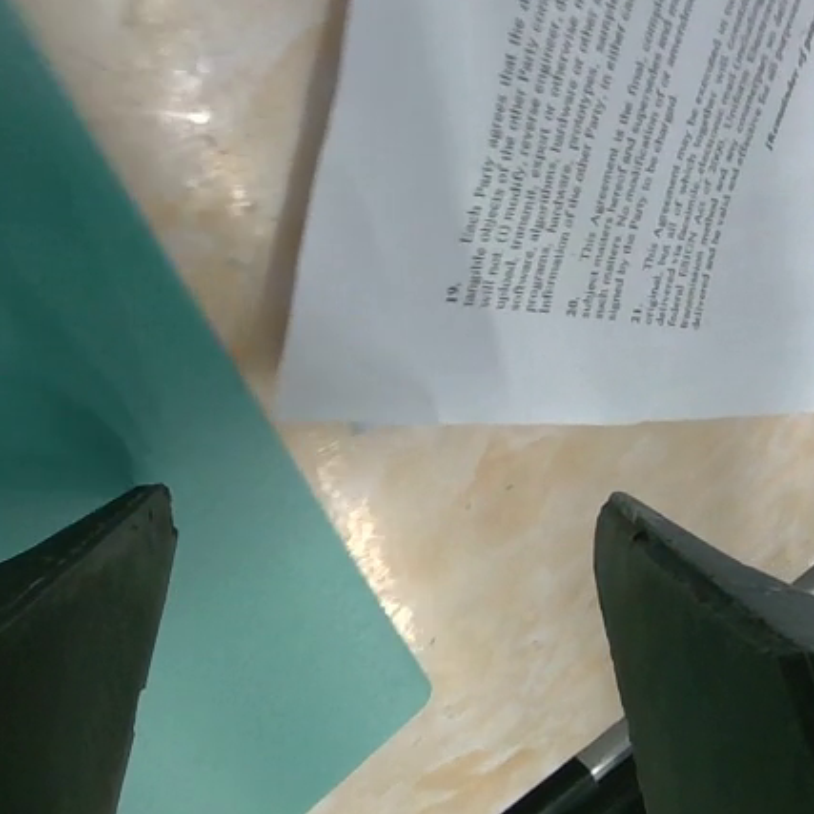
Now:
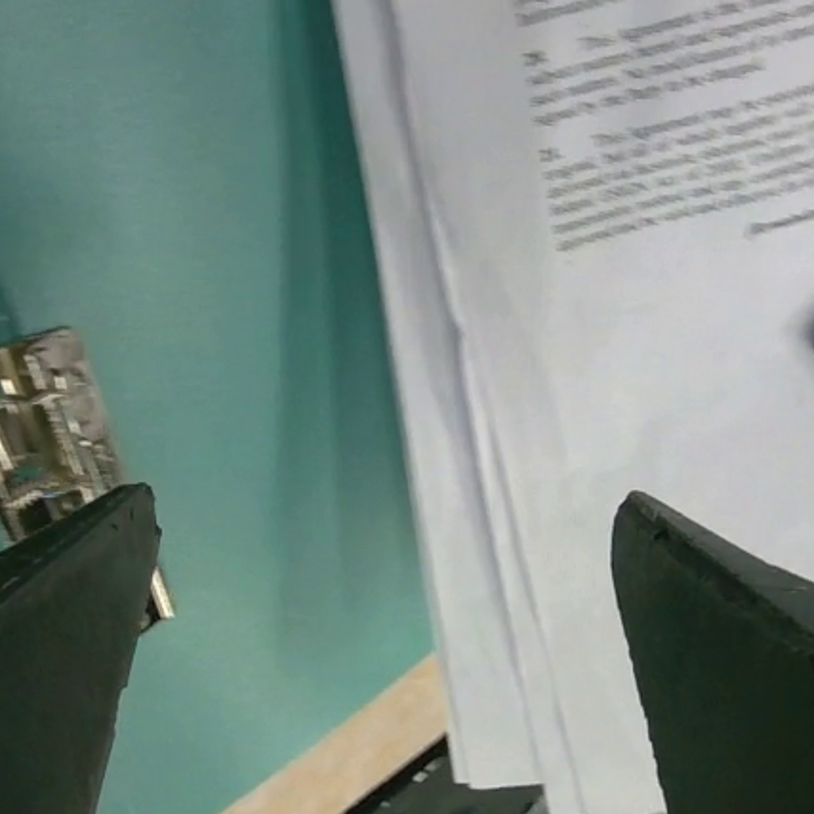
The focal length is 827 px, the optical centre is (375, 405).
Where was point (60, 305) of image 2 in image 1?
out of view
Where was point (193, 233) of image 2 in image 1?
out of view
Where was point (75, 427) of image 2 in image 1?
out of view
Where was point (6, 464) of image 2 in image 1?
out of view
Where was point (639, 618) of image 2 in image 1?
on the gripper
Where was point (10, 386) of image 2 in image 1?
out of view
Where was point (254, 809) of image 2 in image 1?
out of view
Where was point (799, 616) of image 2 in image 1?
on the gripper
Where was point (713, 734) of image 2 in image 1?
on the gripper
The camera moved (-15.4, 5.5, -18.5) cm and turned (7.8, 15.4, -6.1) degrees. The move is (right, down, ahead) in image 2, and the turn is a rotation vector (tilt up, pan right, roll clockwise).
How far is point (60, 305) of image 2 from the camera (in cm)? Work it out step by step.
Same point in image 1: out of view, so can't triangulate
Depth by eye: about 18.4 cm
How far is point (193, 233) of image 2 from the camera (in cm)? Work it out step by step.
Same point in image 1: out of view, so can't triangulate
Depth by eye: about 19.8 cm
